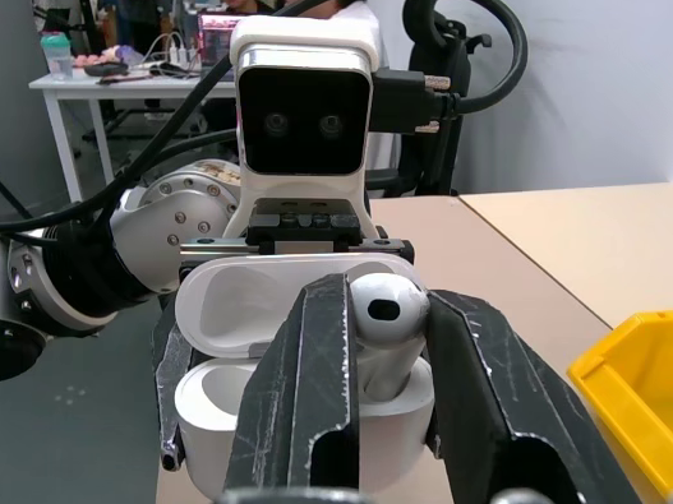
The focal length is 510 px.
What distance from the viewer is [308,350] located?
0.227ft

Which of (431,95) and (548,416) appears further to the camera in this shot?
(431,95)

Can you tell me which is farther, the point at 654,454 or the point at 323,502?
the point at 654,454

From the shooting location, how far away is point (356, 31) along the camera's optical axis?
150 millimetres

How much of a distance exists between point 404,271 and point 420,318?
0.080 ft

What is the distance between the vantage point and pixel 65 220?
0.244m

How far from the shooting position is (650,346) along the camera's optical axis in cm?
32.3

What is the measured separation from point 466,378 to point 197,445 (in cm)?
6.3

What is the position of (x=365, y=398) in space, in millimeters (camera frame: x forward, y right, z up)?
(110, 6, -32)

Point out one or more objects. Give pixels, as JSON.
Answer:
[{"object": "desk", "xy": [104, 84]}]

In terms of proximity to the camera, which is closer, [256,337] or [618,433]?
[256,337]

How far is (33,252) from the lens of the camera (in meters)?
0.254

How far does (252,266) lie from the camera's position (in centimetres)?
12.1

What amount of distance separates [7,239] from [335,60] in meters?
0.214

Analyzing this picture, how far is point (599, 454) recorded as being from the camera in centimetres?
5.9

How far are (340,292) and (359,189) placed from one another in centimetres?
9.2

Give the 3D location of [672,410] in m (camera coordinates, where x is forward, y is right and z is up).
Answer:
(0.335, 0.231, -0.109)

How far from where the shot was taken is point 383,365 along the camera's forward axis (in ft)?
0.352
